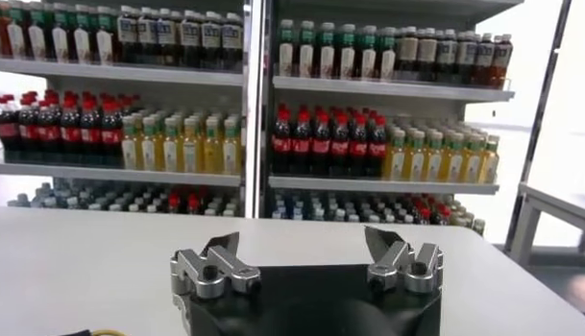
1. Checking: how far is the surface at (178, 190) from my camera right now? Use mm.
The camera is 1379 millimetres from the surface at (178, 190).
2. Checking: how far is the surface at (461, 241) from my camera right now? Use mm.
The camera is 606 millimetres from the surface at (461, 241).
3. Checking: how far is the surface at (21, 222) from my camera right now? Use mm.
The camera is 576 millimetres from the surface at (21, 222).
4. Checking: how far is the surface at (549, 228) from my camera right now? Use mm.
The camera is 2070 millimetres from the surface at (549, 228).
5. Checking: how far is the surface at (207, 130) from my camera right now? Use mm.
The camera is 1181 millimetres from the surface at (207, 130).
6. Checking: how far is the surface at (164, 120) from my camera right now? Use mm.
The camera is 1169 millimetres from the surface at (164, 120).
